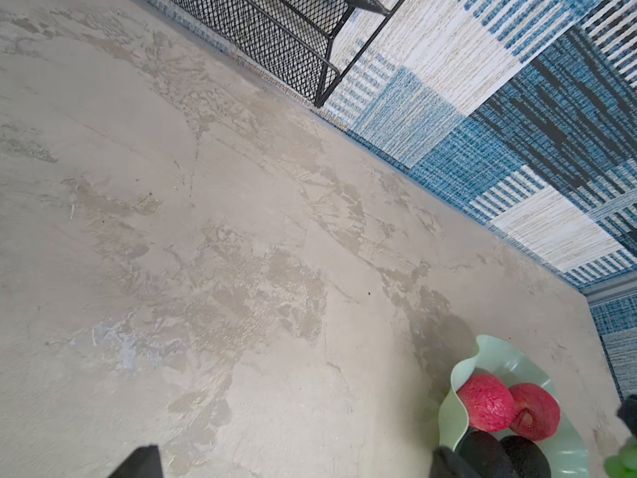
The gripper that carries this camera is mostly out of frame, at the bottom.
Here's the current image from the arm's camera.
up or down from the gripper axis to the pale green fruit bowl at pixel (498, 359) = down
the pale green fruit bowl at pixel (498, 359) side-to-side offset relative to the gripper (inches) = 9.7 right
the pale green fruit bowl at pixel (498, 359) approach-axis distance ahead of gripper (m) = 0.262
